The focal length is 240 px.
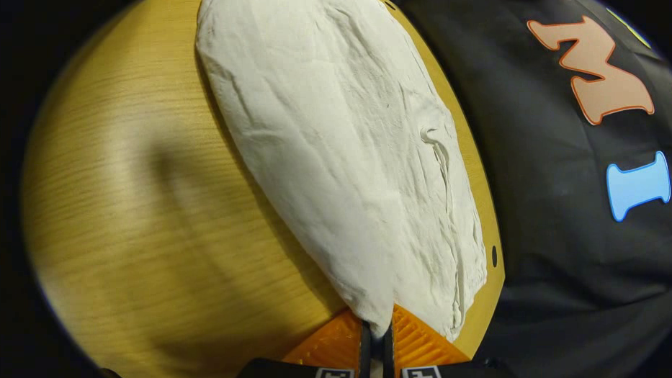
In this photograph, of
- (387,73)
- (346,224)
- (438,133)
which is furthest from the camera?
(438,133)

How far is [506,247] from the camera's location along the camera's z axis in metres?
0.524

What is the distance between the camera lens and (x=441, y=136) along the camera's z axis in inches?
11.58

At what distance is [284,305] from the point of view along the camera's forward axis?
10.0cm

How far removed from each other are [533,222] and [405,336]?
1.995 ft

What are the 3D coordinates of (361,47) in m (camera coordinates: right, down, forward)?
(0.018, -0.156, 0.184)

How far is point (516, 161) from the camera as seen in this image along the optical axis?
0.473 meters

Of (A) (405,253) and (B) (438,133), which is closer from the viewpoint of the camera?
(A) (405,253)

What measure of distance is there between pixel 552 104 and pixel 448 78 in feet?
1.119

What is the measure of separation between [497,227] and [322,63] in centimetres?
63.3

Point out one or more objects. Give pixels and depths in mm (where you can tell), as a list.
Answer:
- trousers (333, 129): 144 mm
- wooden counter (146, 216)

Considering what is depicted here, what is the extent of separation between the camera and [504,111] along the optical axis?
0.477 meters

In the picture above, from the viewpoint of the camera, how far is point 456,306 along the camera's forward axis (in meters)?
0.184

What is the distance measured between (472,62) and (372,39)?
54.8 cm

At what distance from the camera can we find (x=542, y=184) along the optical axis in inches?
16.38

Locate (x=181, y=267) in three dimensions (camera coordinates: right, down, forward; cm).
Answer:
(-6.7, 3.5, 7.6)

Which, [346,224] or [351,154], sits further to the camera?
[351,154]

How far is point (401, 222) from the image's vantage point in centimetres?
17.0
